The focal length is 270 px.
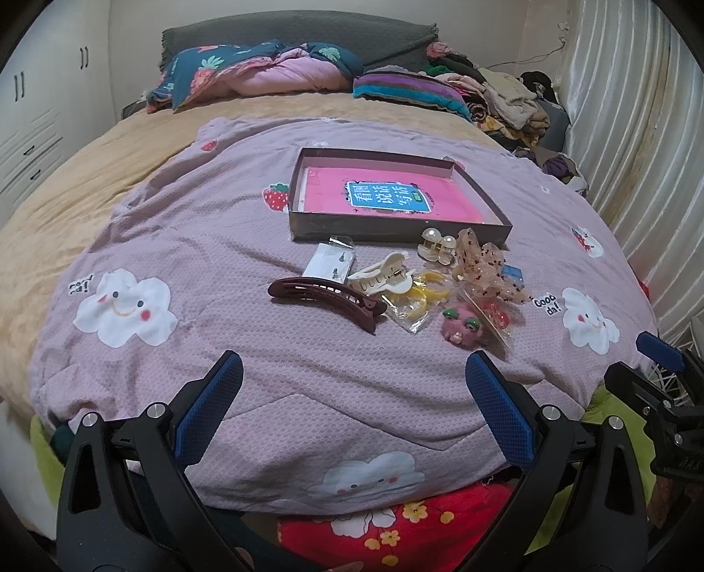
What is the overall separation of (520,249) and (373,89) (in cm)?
110.9

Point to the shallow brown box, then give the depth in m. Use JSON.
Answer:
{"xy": [308, 228], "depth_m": 0.308}

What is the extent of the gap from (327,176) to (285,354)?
0.332 metres

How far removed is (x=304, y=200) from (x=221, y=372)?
329 millimetres

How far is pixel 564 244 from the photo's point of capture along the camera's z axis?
39.6cm

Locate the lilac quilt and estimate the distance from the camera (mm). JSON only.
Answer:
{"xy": [185, 246], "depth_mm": 279}

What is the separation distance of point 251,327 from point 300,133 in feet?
1.717

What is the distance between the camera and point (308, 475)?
175mm

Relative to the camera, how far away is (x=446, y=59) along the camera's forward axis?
4.384 ft

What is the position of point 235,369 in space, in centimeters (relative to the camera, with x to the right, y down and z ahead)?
(-4.8, 3.4, 10.1)

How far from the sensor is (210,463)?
154 millimetres

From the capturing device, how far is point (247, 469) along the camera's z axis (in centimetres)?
15.9

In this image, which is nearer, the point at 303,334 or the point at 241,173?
the point at 303,334

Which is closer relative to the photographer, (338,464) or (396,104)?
(338,464)

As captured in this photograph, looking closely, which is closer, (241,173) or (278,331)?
(278,331)

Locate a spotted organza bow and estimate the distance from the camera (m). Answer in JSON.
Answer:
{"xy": [485, 270], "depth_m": 0.242}

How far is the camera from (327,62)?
1012 mm

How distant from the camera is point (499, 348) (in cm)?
24.2

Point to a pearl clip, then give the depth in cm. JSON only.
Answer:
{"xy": [437, 247], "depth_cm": 30.5}

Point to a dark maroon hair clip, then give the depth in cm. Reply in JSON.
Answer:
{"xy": [326, 300], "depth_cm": 25.5}

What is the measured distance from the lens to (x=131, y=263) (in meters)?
0.253

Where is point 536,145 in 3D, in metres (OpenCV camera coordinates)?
(1.340, -1.012, 1.441)

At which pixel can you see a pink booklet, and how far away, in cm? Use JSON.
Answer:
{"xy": [388, 200], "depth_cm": 39.8}
